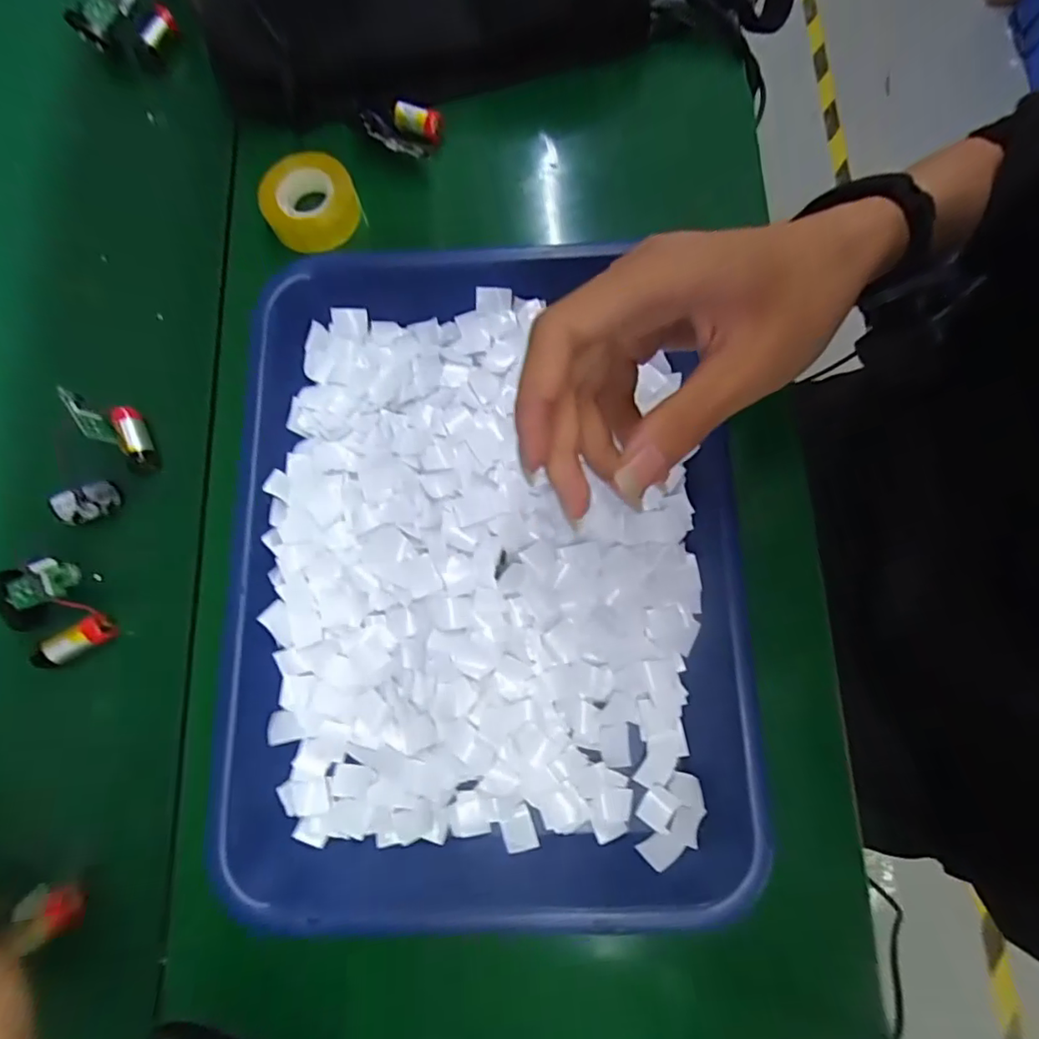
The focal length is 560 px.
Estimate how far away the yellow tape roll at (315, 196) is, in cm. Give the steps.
Edges: (257, 202), (360, 203)
Actual size ≈ 6.4 cm
Size in the image = √((360 − 257)² + (203 − 202)²) = 103 px
Distance from the camera = focal length × actual size ÷ size in the image = 560 × 6.4 ÷ 103 = 34.8 cm
